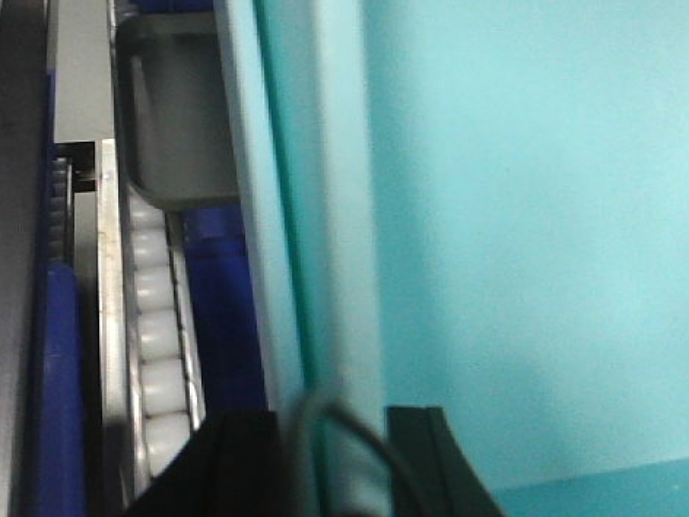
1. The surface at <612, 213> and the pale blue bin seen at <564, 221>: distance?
around 1.3 cm
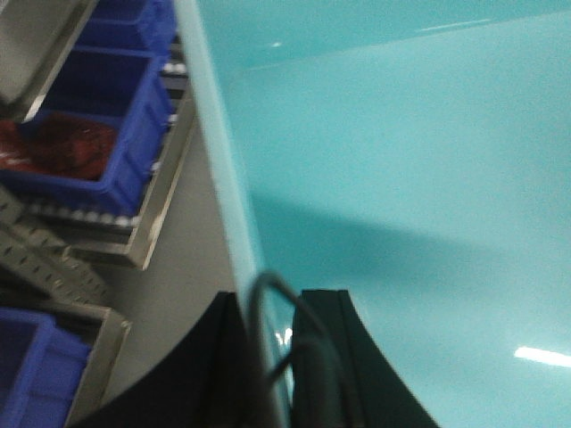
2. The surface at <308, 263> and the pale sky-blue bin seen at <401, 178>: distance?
around 5.9 cm
